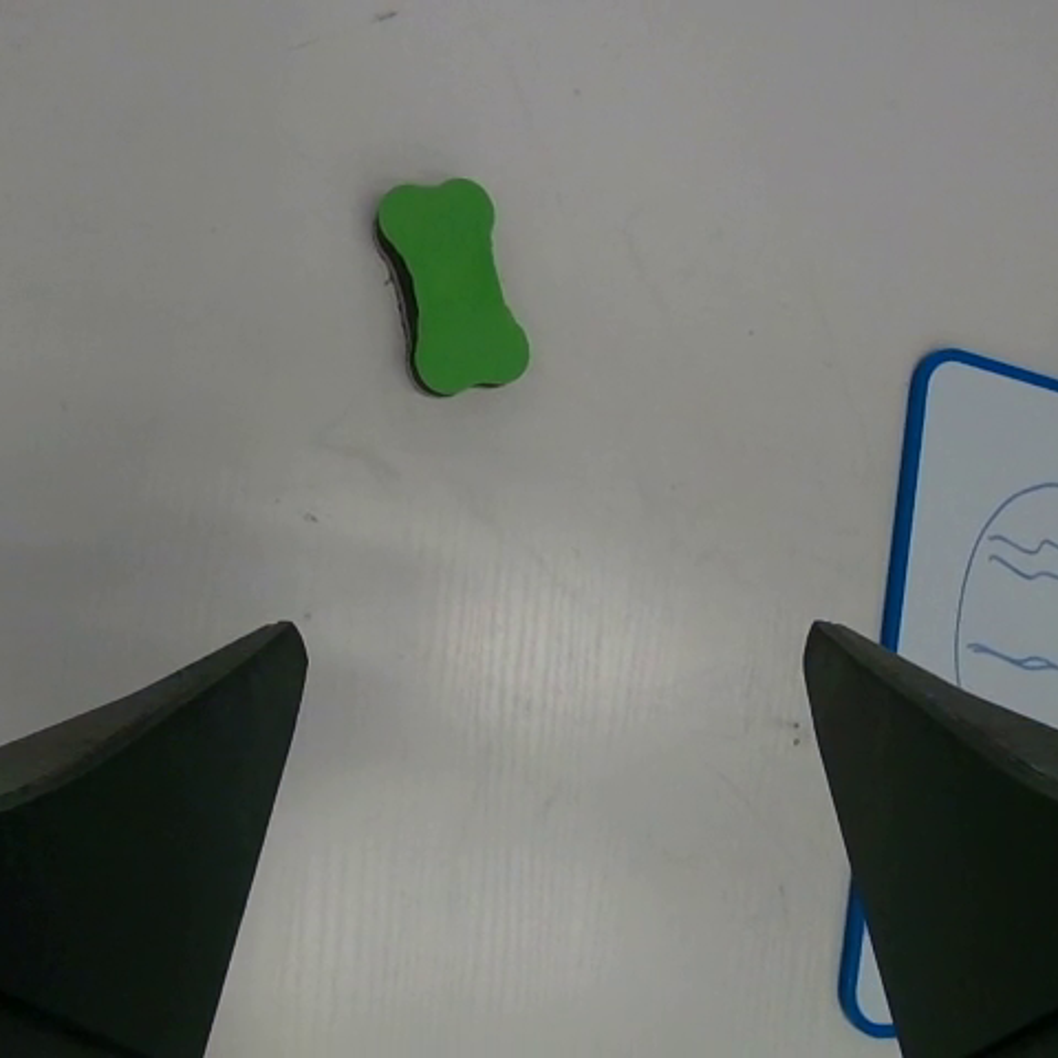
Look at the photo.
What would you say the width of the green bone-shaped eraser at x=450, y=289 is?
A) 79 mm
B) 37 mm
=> B
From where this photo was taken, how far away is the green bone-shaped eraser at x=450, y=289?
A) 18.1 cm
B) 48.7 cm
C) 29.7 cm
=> C
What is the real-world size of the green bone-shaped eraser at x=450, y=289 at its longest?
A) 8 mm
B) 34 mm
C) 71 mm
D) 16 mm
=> C
